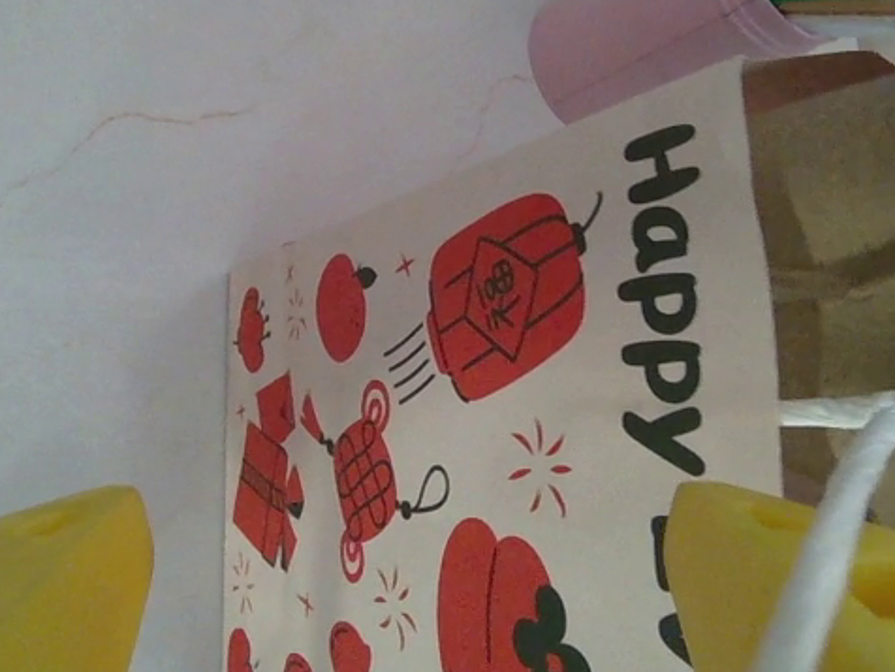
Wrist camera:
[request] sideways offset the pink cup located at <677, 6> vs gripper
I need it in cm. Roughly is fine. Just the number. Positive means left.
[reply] -15
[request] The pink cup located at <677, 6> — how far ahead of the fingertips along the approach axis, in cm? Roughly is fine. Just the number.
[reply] 34
